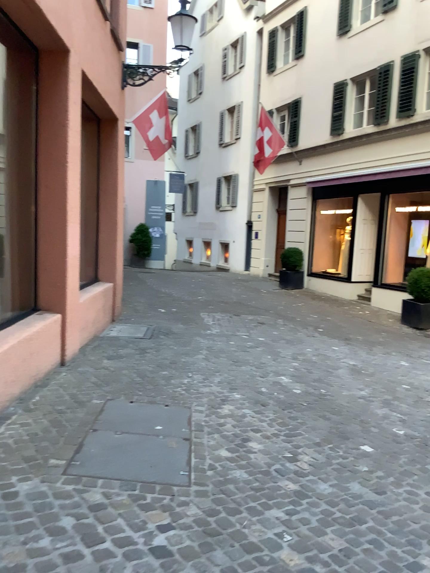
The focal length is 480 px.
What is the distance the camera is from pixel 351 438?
3.70 meters

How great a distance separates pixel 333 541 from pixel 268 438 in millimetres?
1229

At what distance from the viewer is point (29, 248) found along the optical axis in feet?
15.9

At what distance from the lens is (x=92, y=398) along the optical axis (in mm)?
3936

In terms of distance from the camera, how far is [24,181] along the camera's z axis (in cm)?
477

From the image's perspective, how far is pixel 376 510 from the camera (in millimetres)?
2668

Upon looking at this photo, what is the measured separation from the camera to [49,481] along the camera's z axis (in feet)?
8.31

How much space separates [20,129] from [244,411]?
11.2ft

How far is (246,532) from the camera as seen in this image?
229cm

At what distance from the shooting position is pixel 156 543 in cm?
212

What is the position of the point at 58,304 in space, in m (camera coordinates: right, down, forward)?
(-1.57, 0.24, 4.81)

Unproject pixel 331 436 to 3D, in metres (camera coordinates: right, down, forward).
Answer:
(0.91, 1.21, 3.70)

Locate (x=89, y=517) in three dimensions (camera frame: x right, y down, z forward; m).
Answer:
(-0.59, 1.12, 2.26)

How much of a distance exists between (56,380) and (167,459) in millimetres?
1754

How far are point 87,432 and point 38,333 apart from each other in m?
1.30

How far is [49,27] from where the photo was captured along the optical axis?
4125 millimetres

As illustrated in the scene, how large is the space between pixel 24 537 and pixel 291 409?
104 inches
